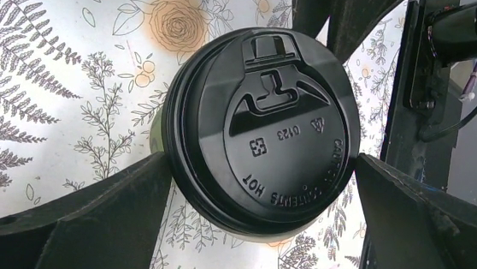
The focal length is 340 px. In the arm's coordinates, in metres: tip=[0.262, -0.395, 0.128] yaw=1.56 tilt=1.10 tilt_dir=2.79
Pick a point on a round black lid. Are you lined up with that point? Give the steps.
Round black lid: pixel (265, 119)
Where the gripper would land if lowered vertically: (263, 161)
Error right in the image ~ -0.011 m
Error up in the image ~ 0.016 m
Image right, in the arm's axes = (cos(yaw), sin(yaw)) = (cos(1.56), sin(1.56)) = (0.011, 1.000)
Image up, in the arm's axes = (-sin(yaw), cos(yaw)) = (-1.000, 0.011)
Move = error right * image right + error up * image up = -0.011 * (0.011, 1.000) + 0.016 * (-1.000, 0.011) = (-0.016, -0.011) m
Target = tip + move = (0.262, -0.395) + (-0.016, -0.011) = (0.246, -0.406) m
Distance to move = sqrt((-0.016)**2 + (-0.011)**2) = 0.019 m
Lined up (within 0.02 m)? 0.019 < 0.02, so yes
